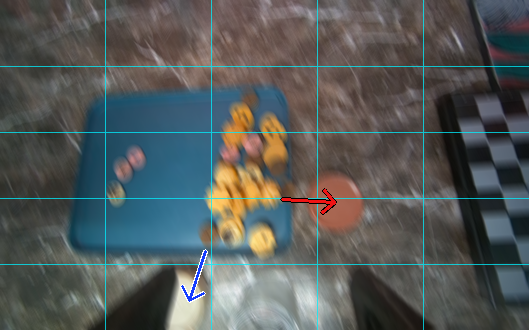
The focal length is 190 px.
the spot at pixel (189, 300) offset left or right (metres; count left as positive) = 0.110
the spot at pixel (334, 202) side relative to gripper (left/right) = right
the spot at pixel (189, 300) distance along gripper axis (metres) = 0.103
